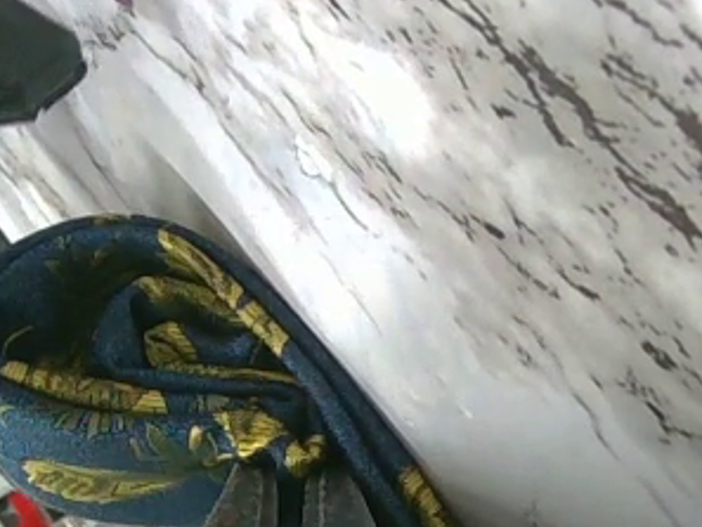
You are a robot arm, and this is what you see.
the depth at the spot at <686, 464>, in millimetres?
80 mm
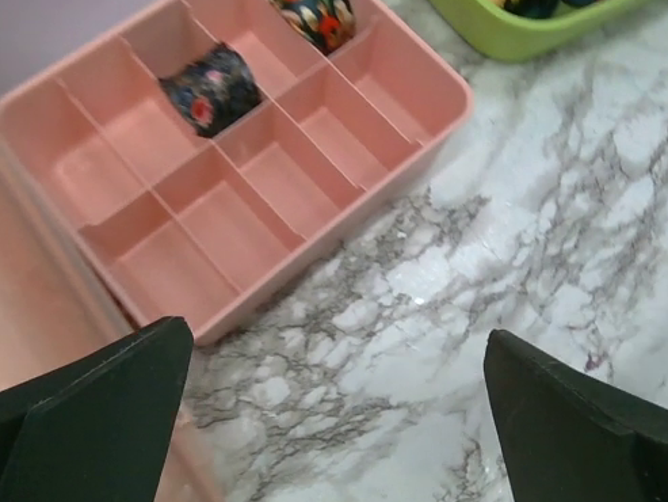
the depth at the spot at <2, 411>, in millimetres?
86 mm
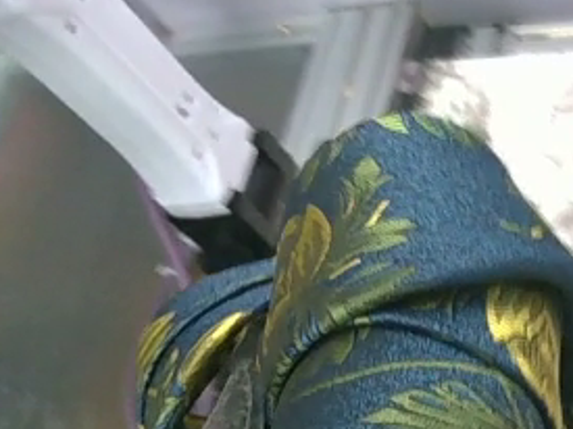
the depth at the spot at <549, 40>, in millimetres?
695 mm
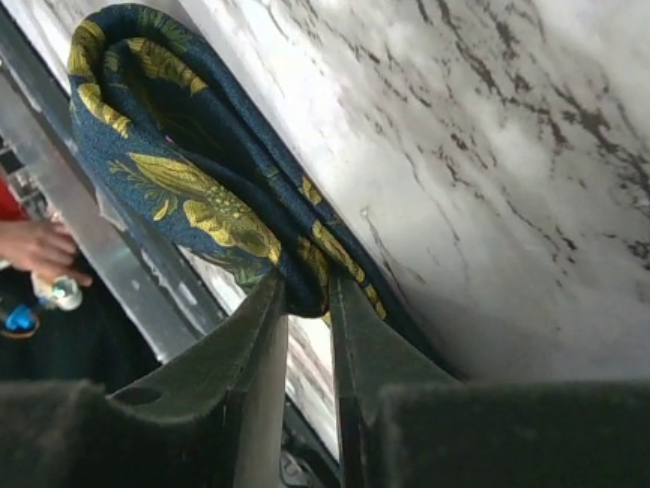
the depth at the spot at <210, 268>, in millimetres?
277 mm
